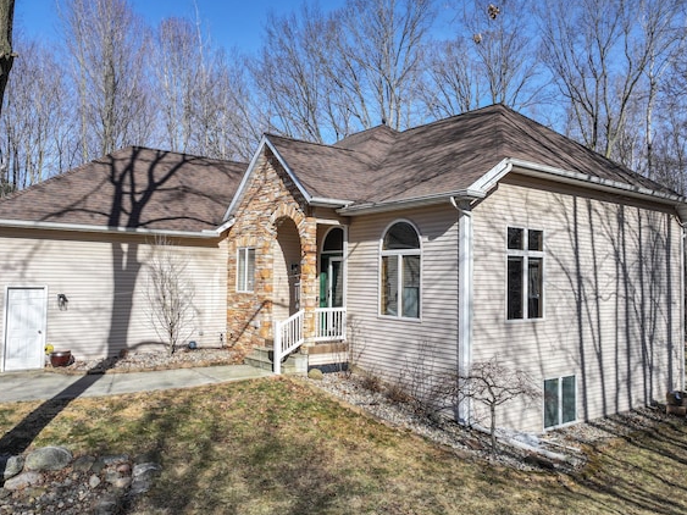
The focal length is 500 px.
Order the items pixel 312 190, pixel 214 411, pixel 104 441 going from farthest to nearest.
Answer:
pixel 312 190
pixel 214 411
pixel 104 441

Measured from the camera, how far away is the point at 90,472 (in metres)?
5.98

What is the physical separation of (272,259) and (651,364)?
9869mm

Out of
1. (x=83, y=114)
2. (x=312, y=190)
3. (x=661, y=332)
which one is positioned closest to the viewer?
(x=312, y=190)

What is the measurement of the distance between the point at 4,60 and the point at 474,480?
7.10 meters

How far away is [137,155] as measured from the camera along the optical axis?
15802 mm

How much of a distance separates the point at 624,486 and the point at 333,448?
4.45 meters

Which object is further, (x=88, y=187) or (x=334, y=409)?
(x=88, y=187)

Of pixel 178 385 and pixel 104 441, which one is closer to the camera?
pixel 104 441

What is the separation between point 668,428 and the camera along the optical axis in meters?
10.9

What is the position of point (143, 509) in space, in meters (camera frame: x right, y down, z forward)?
(-2.13, 2.68, 5.34)

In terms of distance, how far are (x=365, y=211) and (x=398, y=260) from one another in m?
1.28

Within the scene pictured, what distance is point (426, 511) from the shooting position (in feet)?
18.5

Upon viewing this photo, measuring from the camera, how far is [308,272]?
438 inches

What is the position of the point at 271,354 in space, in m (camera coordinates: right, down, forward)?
(-1.61, 2.18, 11.23)

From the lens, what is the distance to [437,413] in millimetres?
9057

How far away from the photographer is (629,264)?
39.3ft

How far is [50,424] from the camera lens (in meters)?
7.15

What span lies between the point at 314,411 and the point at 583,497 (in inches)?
164

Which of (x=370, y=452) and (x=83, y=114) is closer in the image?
(x=370, y=452)

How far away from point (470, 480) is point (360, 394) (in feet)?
11.5

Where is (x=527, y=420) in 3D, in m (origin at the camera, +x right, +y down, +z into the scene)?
(3.57, 3.15, 9.66)

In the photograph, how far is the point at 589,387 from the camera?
10.9 metres
